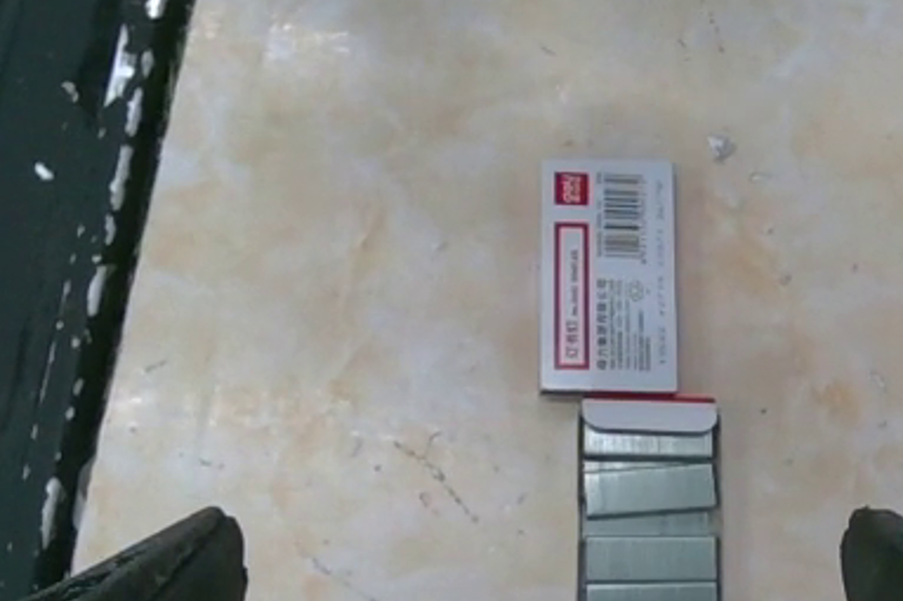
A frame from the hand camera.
Set the gripper width for the small box at 607,199: how wide is it? -> 38mm
how long is the thing, the small box at 607,199 -> 67mm
